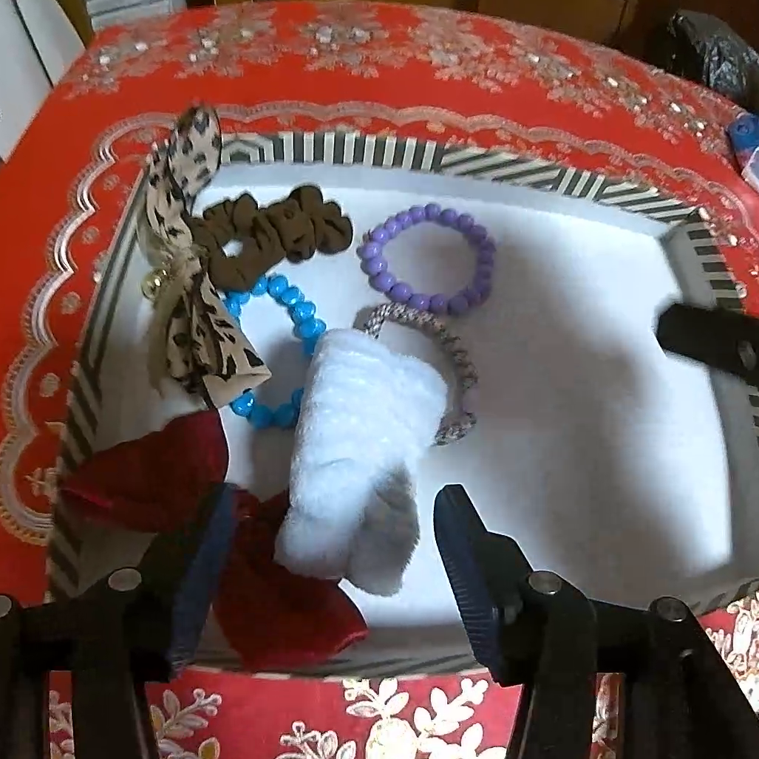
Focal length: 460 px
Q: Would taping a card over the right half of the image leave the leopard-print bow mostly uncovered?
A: yes
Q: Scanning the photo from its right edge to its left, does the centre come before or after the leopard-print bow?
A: before
